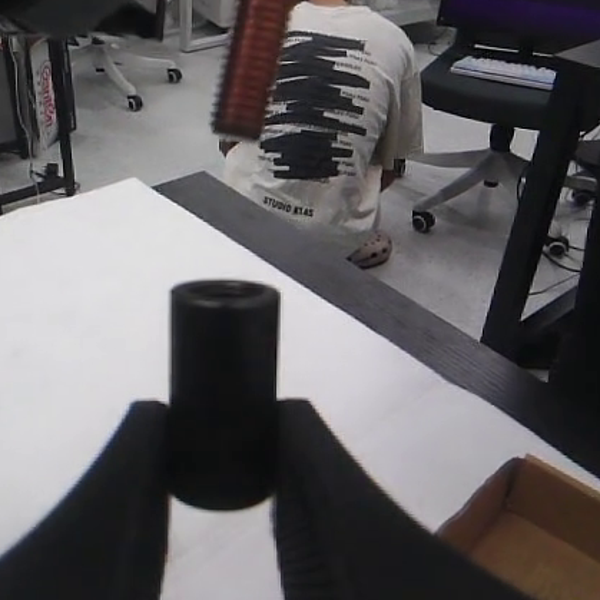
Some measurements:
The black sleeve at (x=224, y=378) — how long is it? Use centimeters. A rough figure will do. 4 cm, roughly.
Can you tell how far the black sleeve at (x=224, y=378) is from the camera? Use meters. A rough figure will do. Roughly 0.11 m from the viewpoint.
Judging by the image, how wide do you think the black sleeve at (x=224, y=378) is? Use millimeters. Somewhere near 17 mm.
